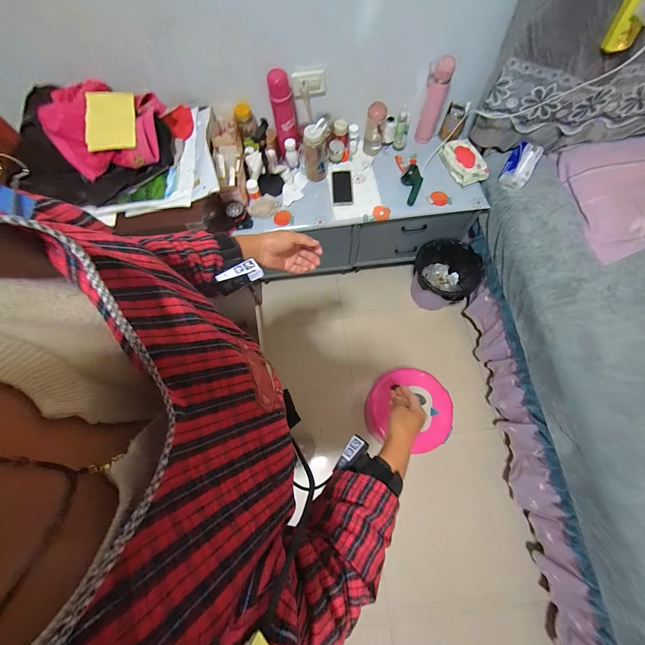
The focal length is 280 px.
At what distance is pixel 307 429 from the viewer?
131.6 cm

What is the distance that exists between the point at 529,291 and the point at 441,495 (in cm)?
98.5

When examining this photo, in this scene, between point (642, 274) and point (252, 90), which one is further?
point (252, 90)

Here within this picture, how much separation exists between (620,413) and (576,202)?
29.03 inches

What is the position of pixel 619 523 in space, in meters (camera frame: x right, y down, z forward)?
(0.757, 0.512, 0.724)

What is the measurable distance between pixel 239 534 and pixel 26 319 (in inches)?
7.15

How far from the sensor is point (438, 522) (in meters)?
1.294

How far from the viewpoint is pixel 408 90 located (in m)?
1.060

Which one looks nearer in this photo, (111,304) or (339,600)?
(111,304)

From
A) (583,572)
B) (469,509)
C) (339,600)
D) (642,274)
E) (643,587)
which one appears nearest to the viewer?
(339,600)

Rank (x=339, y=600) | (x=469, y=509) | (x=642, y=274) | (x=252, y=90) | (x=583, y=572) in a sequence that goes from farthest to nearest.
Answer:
(x=469, y=509), (x=252, y=90), (x=642, y=274), (x=583, y=572), (x=339, y=600)

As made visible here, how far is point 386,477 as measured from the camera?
39.8 centimetres

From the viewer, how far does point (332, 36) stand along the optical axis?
0.870 m

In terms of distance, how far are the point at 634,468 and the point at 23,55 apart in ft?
6.975

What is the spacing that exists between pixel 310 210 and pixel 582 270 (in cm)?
95.9

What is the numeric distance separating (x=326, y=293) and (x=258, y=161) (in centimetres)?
68.9

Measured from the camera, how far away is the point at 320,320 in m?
1.490

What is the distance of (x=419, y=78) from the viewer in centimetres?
103.4

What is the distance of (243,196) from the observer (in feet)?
3.432

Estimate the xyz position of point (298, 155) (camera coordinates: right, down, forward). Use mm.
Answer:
(-96, -674, 1147)

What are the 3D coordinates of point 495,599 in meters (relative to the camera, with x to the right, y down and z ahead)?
(0.670, 1.071, 1.099)

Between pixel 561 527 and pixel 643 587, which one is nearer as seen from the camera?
pixel 643 587

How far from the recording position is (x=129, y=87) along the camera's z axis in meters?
1.052
